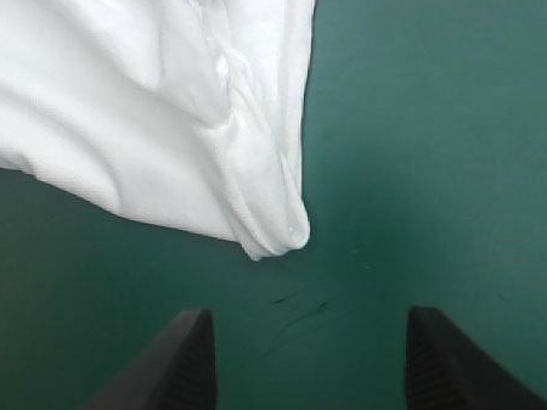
Please report the distance between the lens and the spot at pixel column 439, row 134. Report lengths in millimetres. About 255 millimetres.
Given 500 millimetres, is the spot at pixel column 181, row 11 nearer the camera than that? (yes/no) Yes
please estimate depth for the spot at pixel column 122, row 224
Report lengths in millimetres. It's roughly 277 millimetres from the lens.
What's the distance to the spot at pixel column 229, row 135 from the camera position, in millimetres? Approximately 266 millimetres.
how about the spot at pixel column 440, row 292, is it farther than 500 millimetres from the camera
(yes/no) No
i need the depth for the spot at pixel column 480, row 6
Report lengths in millimetres. It's 250 millimetres away.
